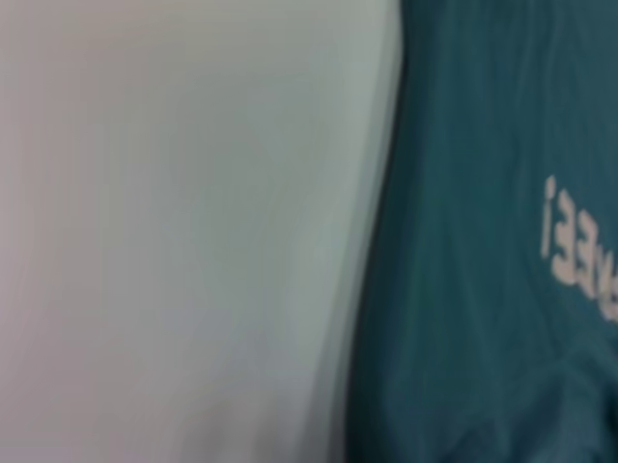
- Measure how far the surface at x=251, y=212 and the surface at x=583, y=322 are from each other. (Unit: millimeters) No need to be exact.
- 266 millimetres
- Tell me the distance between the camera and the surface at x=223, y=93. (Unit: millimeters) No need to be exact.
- 156 millimetres
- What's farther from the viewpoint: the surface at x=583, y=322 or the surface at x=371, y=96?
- the surface at x=583, y=322
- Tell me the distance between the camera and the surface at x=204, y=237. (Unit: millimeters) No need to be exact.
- 147 millimetres
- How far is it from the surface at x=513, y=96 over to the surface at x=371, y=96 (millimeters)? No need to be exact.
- 120 millimetres
